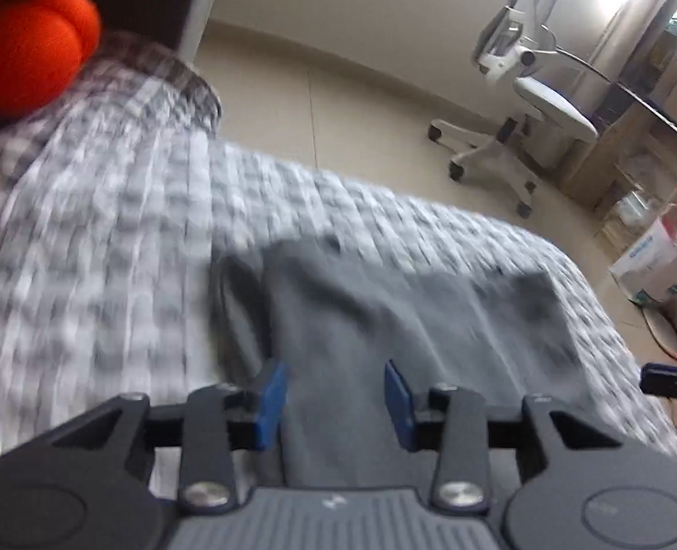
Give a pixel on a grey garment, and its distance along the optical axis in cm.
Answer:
(397, 322), 26.3 cm

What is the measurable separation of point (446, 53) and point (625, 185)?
1.188 m

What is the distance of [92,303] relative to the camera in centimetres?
20.0

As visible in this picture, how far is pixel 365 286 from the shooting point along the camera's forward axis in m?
0.275

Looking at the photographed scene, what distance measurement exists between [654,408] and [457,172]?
1373 millimetres

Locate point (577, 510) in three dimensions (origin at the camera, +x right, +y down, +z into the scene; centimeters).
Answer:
(3.5, 3.4, 4.9)

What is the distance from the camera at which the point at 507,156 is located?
5.581ft

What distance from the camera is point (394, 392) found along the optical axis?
0.411 feet

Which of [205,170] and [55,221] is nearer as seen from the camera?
[55,221]

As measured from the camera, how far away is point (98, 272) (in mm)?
213

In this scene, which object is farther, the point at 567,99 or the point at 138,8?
the point at 567,99

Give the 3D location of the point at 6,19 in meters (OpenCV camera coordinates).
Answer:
(-0.277, -0.212, 0.233)

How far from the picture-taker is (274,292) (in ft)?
0.795

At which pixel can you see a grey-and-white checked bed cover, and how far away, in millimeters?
(78, 264), 211 millimeters

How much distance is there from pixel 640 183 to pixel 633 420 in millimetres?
2117

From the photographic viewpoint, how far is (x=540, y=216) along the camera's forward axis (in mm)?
1757

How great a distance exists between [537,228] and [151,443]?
1.802m

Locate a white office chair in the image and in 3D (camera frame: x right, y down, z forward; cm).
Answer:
[518,90], at (63.5, -64.4, 132.9)

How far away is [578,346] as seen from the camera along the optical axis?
14.32 inches

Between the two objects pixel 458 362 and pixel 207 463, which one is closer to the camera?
pixel 207 463
